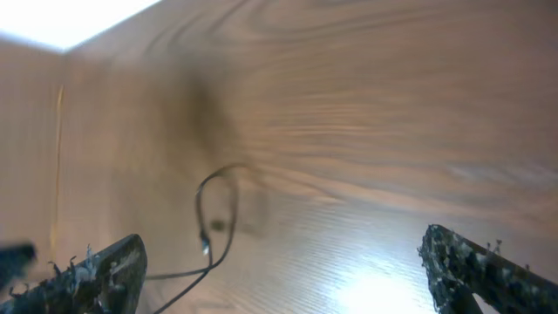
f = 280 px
What's the as-the-crow-flies distance from the surface at (515, 30) to the surface at (179, 135) in centimeters? Leave out the unit.
47.4

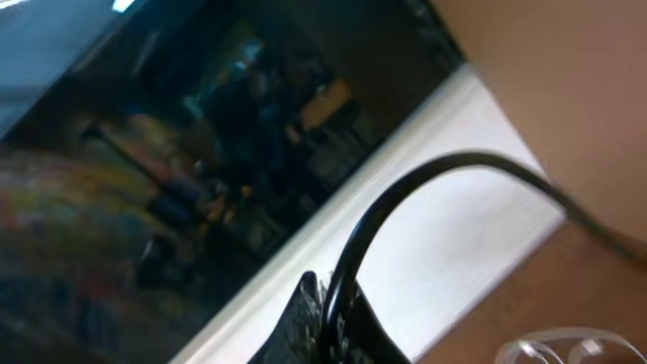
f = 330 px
What's the as-the-crow-flies distance from the surface at (553, 241) to the surface at (573, 282) in centimeters? Leave out the unit.
10.0

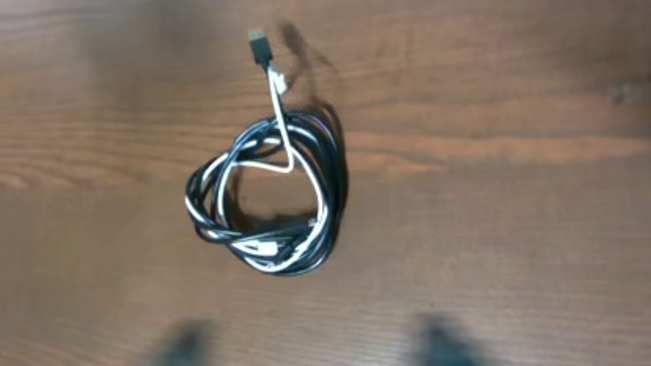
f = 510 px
What's the as-the-crow-flies distance from the surface at (91, 60) to the surface at (346, 60) in centimeters? Leave out the unit.
30.7

